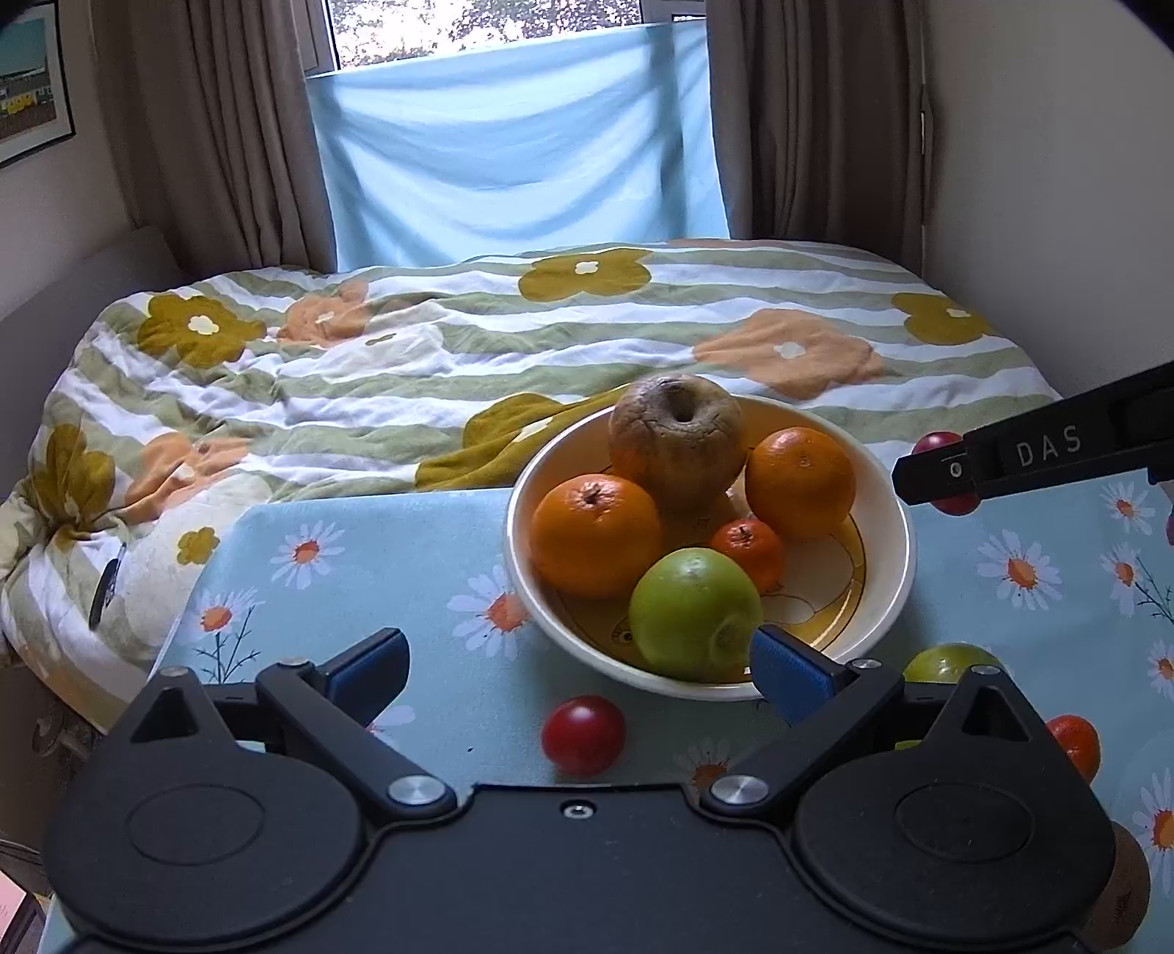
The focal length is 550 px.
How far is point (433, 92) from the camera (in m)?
1.121
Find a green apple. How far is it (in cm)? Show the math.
Pixel: (694, 613)
Opposite edges: (675, 678), (713, 550)
Apparent size = sqrt((713 - 675)^2 + (678 - 550)^2) = 134 px
True size: about 5.1 cm
Distance = focal length * true size / apparent size = 550 * 5.1 / 134 = 20.9 cm
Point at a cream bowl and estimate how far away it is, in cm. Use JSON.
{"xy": [892, 544], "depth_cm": 23.2}
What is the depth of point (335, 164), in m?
1.235
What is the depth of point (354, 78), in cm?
105.8
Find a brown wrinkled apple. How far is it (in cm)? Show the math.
Pixel: (676, 441)
Opposite edges: (622, 397), (735, 478)
Apparent size = sqrt((735 - 622)^2 + (478 - 397)^2) = 139 px
True size: about 6.9 cm
Distance = focal length * true size / apparent size = 550 * 6.9 / 139 = 27.3 cm
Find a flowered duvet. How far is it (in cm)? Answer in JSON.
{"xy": [441, 353], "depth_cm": 87.9}
